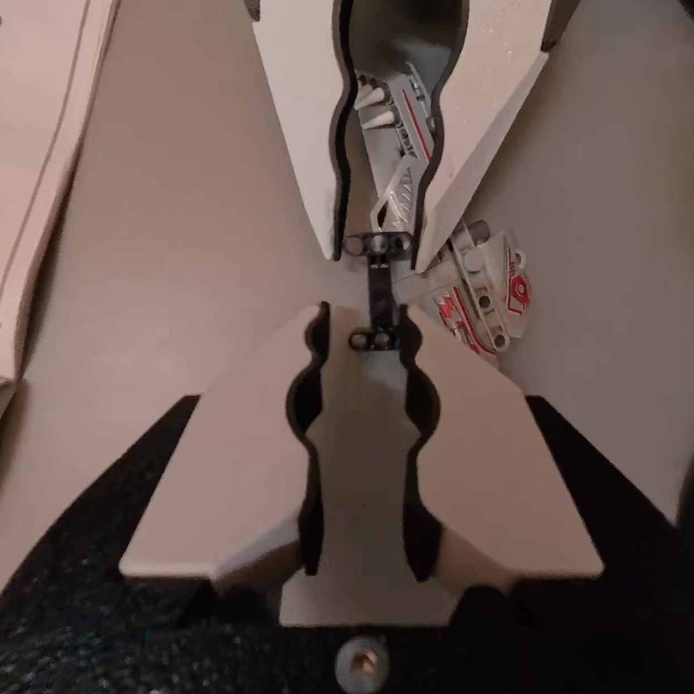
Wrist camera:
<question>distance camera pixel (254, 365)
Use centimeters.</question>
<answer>The depth is 10.6cm.</answer>
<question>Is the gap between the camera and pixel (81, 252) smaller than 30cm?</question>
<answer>Yep</answer>
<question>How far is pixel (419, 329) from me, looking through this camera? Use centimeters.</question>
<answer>Estimated at 11.8cm.</answer>
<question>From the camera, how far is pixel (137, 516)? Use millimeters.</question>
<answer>The depth is 71mm.</answer>
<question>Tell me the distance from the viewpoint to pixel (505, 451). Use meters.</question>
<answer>Depth: 0.081m.</answer>
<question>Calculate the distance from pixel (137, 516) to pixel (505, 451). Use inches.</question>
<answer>It's about 2.5in.</answer>
